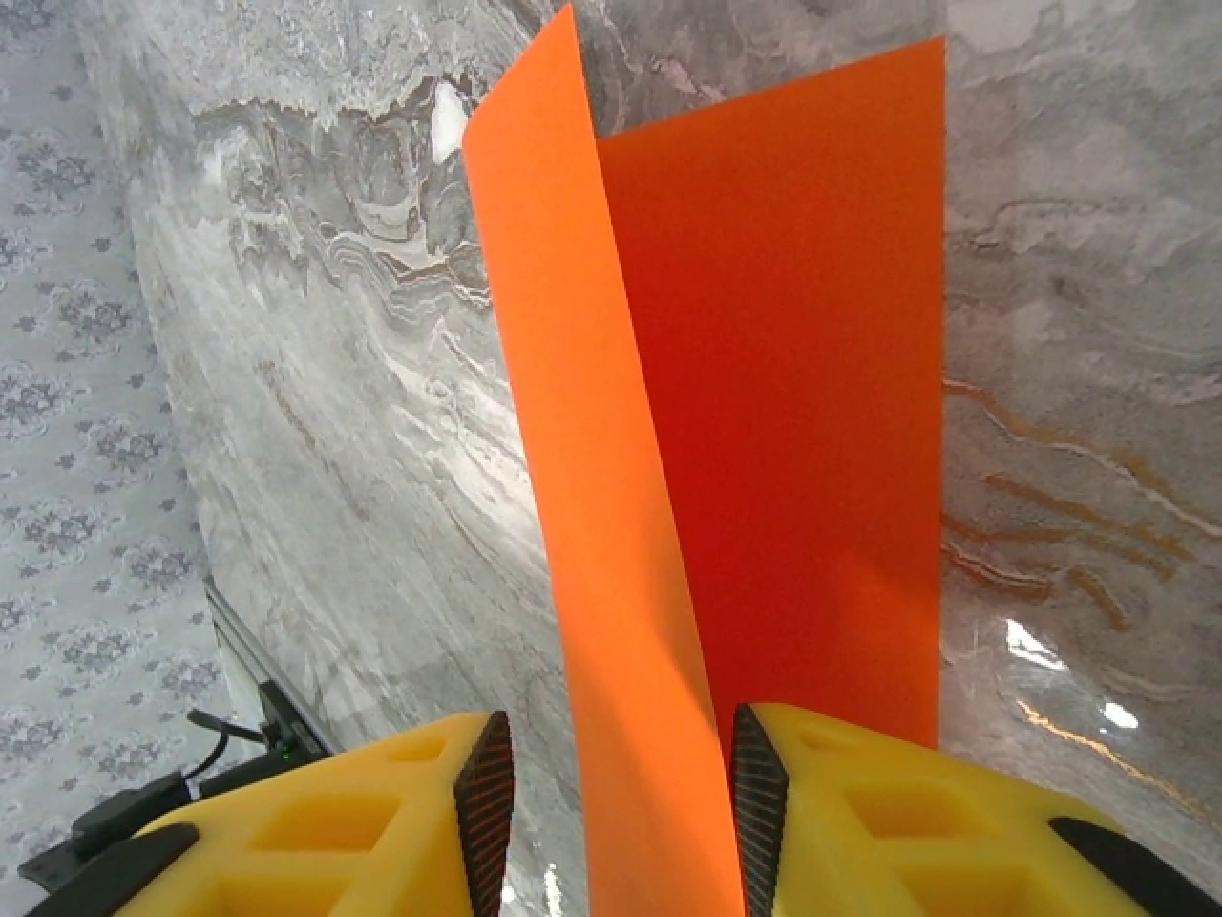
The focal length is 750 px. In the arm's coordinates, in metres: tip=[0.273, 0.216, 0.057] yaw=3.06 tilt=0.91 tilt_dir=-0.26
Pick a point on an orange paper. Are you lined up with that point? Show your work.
Orange paper: at (715, 277)
Where the gripper would land if it went straight down: (825, 630)
Gap right in the image ~ -0.022 m
Gap up in the image ~ 0.053 m
Image right, in the arm's axes = (cos(yaw), sin(yaw)) = (cos(3.06), sin(3.06)) = (-0.997, 0.082)
Image up, in the arm's axes = (-sin(yaw), cos(yaw)) = (-0.082, -0.997)
Move = gap right * image right + gap up * image up = -0.022 * (-0.997, 0.082) + 0.053 * (-0.082, -0.997) = (0.018, -0.055) m
Goal = tip + move = (0.273, 0.216) + (0.018, -0.055) = (0.291, 0.161) m
Distance to move = sqrt(0.018**2 + (-0.055)**2) = 0.058 m
Lined up (within 0.02 m)? 0.058 >= 0.02, so no
